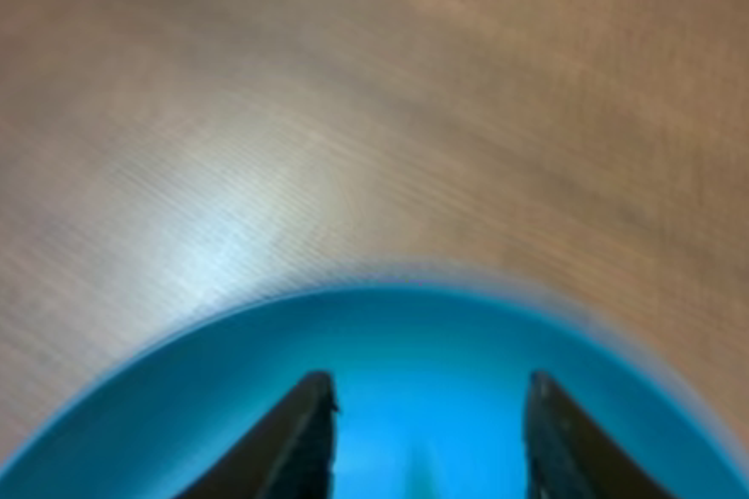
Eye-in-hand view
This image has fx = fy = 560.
The remaining forward travel before the fingers are even with the light blue bowl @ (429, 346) is 64 millimeters.
